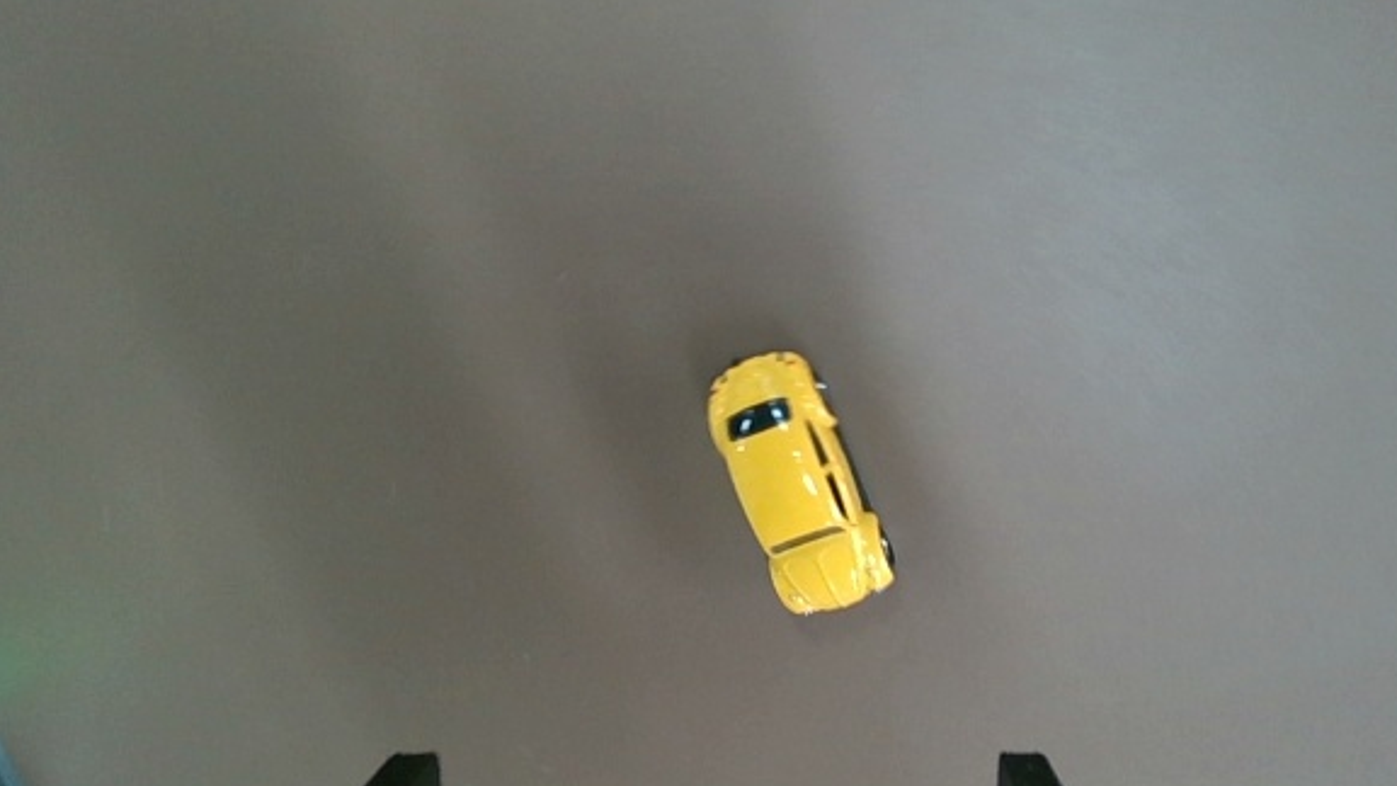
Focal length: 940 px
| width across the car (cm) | 5 |
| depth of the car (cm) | 35 |
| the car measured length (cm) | 10 |
